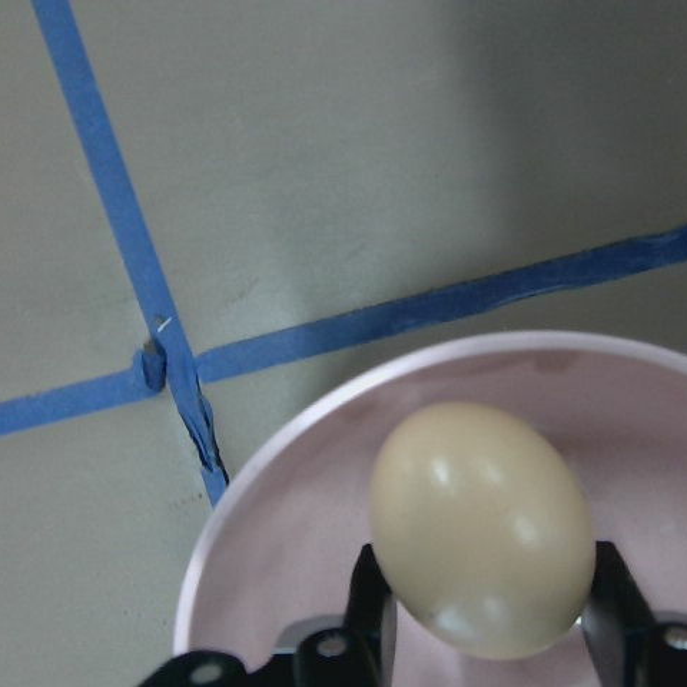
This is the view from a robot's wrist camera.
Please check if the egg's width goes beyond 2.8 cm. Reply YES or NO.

YES

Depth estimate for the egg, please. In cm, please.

approx. 13.3 cm

